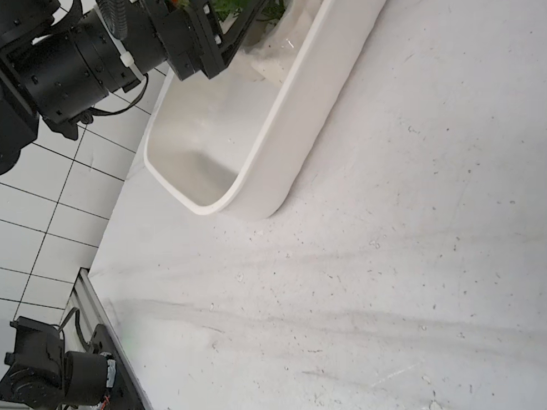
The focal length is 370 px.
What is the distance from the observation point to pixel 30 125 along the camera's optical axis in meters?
0.27

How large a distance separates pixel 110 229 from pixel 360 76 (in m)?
0.54

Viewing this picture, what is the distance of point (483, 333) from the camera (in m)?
0.22

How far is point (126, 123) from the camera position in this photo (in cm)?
72.7

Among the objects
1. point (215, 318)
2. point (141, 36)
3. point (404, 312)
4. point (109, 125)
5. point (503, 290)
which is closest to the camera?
point (503, 290)

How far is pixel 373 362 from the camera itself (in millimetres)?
255

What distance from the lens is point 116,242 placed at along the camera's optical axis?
64.0 cm

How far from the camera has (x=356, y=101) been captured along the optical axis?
1.116 ft

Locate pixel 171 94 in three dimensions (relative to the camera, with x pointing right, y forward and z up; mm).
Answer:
(-135, 479, 135)

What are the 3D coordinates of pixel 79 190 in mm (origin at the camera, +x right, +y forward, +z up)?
(-386, 698, 27)

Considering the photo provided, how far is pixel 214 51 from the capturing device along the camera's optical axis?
0.28 metres

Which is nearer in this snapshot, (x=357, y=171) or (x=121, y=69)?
(x=121, y=69)

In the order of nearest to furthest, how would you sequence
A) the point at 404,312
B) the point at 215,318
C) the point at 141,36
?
the point at 404,312, the point at 141,36, the point at 215,318

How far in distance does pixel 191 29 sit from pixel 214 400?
0.30 m

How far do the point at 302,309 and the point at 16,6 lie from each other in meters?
0.29

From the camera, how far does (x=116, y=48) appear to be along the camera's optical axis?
273mm

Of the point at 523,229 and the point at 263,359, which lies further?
the point at 263,359

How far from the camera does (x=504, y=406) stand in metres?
0.20

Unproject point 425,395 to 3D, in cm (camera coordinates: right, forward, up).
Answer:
(8.7, 22.8, -10.5)

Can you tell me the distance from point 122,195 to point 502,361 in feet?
2.12

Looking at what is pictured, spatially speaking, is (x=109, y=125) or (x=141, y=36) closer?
(x=141, y=36)

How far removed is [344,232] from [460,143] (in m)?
0.10

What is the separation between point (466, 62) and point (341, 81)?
3.70 inches
